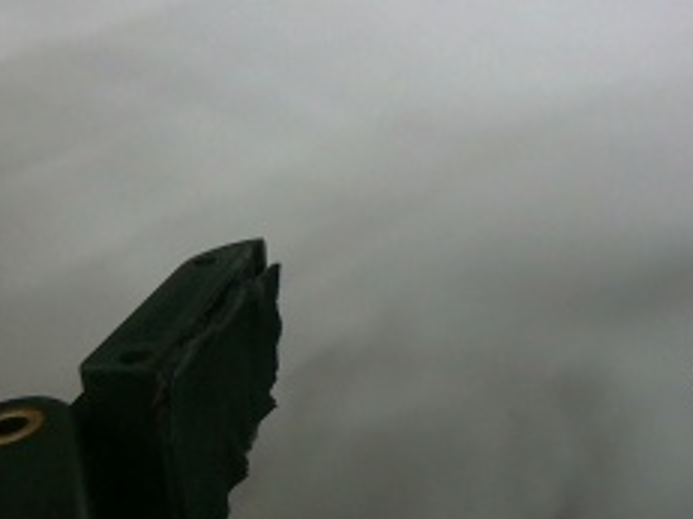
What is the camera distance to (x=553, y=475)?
16.2 cm

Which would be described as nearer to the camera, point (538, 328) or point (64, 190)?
point (538, 328)

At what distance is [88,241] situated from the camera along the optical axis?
22.7 cm

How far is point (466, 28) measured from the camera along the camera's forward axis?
30.9cm

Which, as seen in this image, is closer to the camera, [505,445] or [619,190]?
[505,445]

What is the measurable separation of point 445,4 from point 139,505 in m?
0.303

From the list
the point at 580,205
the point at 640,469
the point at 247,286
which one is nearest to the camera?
the point at 247,286

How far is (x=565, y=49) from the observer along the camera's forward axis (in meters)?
0.294

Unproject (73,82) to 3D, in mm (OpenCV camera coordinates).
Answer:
(-113, -74, 290)

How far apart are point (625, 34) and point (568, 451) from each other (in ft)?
0.734

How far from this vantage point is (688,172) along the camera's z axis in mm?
234

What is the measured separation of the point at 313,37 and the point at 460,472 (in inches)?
8.55

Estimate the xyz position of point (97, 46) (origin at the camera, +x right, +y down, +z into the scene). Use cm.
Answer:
(-11.0, -9.6, 30.9)

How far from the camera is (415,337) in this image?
0.634 feet

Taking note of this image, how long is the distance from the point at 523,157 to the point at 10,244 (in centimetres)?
18.1

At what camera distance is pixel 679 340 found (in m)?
0.185

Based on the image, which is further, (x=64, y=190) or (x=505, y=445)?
(x=64, y=190)

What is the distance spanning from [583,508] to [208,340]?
0.118 m

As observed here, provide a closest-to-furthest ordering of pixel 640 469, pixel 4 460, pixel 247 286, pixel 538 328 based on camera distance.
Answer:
pixel 4 460, pixel 247 286, pixel 640 469, pixel 538 328

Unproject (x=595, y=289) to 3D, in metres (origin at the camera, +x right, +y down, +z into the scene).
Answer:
(0.080, 0.010, 0.201)

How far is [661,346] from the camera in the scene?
0.185 meters

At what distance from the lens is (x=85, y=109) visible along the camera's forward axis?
0.908 ft

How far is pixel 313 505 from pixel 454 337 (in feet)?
0.205
